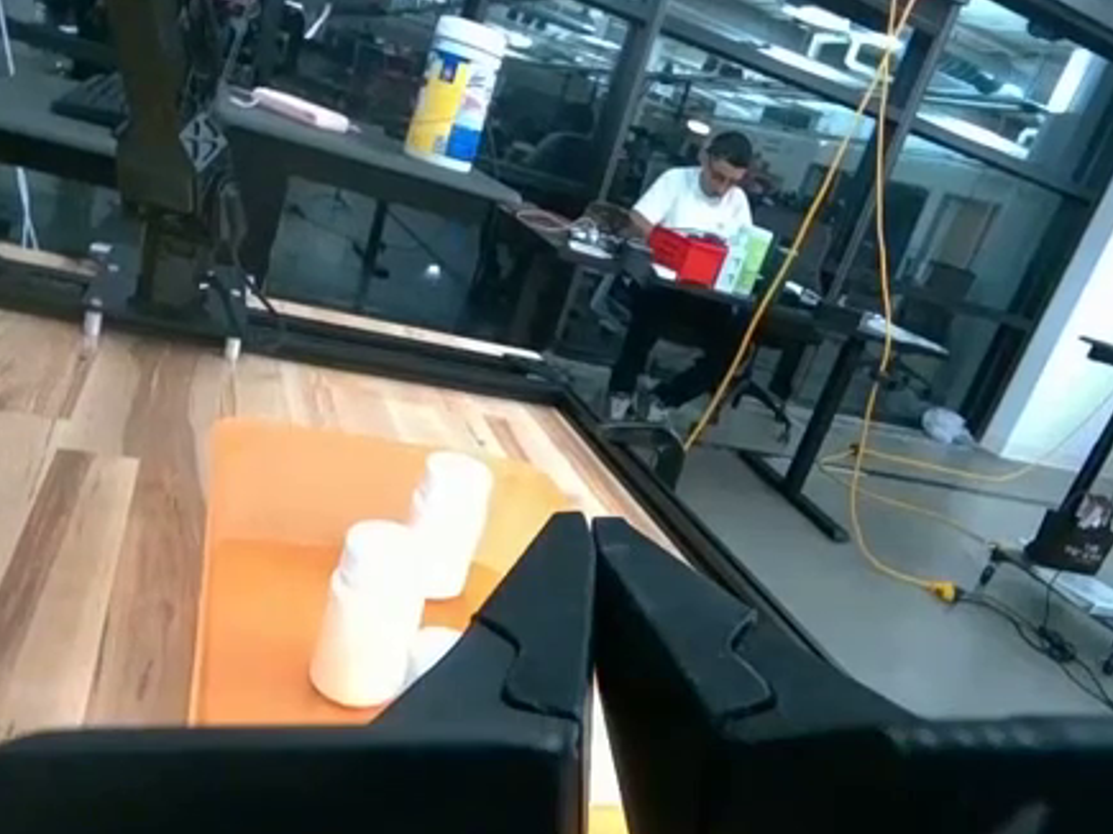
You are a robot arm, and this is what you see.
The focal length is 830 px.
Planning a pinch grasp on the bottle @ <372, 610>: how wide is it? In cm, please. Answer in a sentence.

The breadth of the bottle @ <372, 610> is about 3.9 cm.

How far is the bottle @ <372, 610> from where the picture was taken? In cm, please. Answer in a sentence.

The bottle @ <372, 610> appears at a camera distance of 34.1 cm.

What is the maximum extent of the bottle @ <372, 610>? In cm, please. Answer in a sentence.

Physically, the bottle @ <372, 610> is about 7.9 cm in length.

